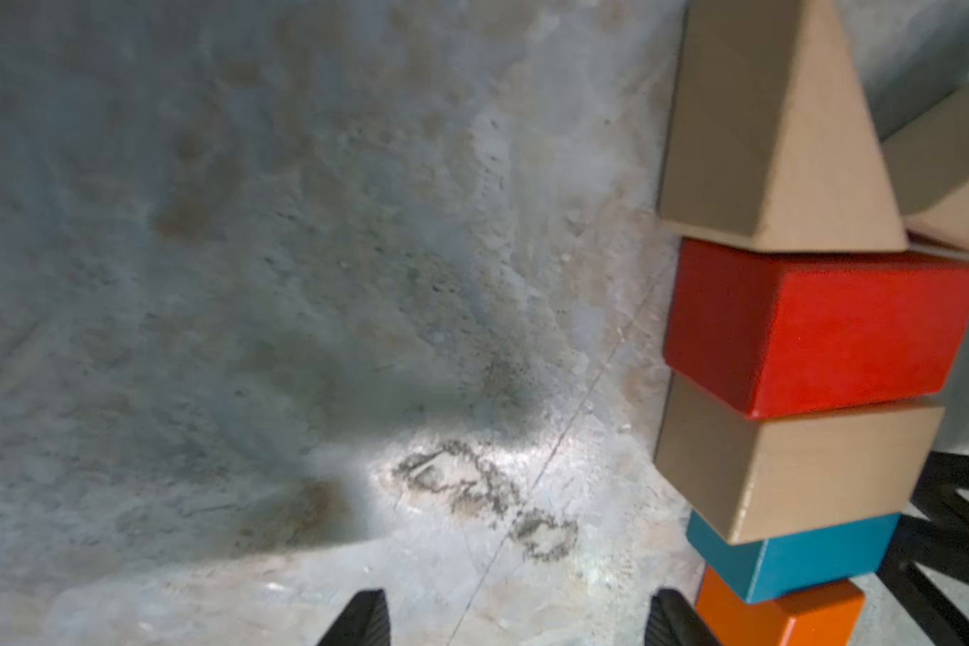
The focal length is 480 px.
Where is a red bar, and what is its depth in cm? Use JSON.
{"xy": [822, 328], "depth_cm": 9.3}
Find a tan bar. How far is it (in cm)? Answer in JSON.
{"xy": [792, 466], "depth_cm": 10.3}
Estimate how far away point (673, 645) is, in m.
0.079
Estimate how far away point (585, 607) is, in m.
0.140
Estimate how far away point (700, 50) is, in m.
0.090
